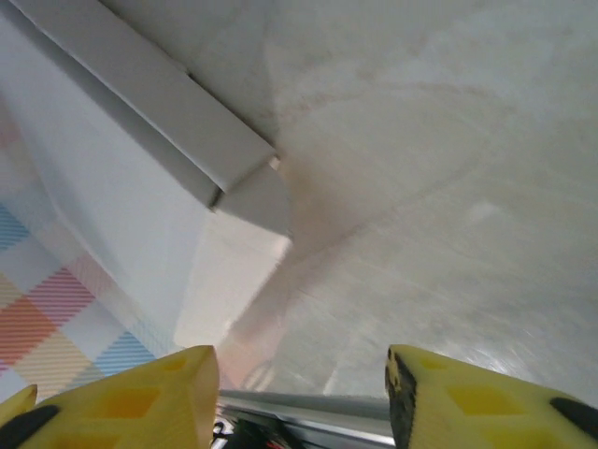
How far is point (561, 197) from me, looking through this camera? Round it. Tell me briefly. Estimated at 3 in.
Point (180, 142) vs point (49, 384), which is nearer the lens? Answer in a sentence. Pretty sure it's point (180, 142).
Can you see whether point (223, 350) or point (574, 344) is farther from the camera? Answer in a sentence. Point (223, 350) is deeper.
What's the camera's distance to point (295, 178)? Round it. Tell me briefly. Roughly 5 in.
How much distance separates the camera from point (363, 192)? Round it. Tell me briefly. 5 in.
